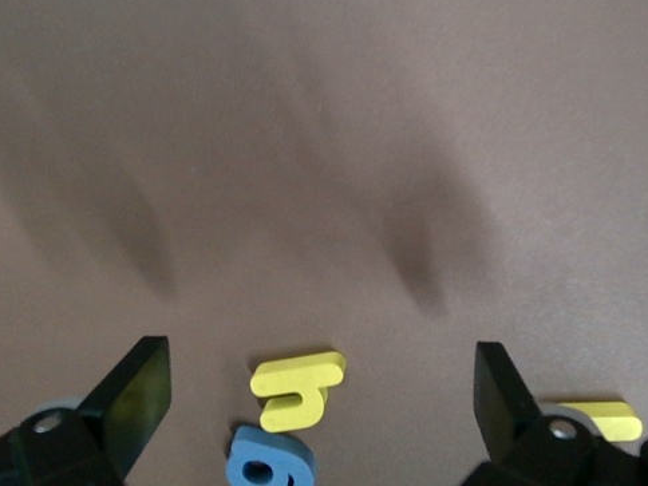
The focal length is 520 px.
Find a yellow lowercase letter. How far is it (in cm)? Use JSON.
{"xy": [297, 390], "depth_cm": 18.1}
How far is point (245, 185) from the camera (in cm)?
17.7
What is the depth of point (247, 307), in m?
0.185
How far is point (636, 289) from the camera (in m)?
0.174
